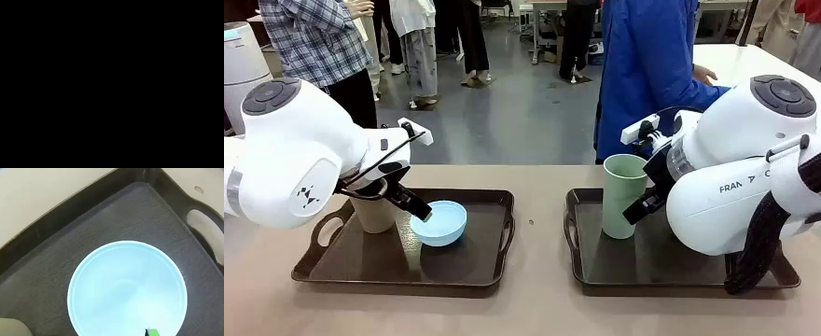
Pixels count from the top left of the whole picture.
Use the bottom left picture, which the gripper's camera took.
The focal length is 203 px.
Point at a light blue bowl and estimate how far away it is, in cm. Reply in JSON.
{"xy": [127, 299], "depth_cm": 19.6}
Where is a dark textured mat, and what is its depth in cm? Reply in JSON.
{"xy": [33, 276], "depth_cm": 25.3}
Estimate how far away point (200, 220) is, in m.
0.256
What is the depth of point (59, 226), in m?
0.258
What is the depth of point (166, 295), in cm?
18.9
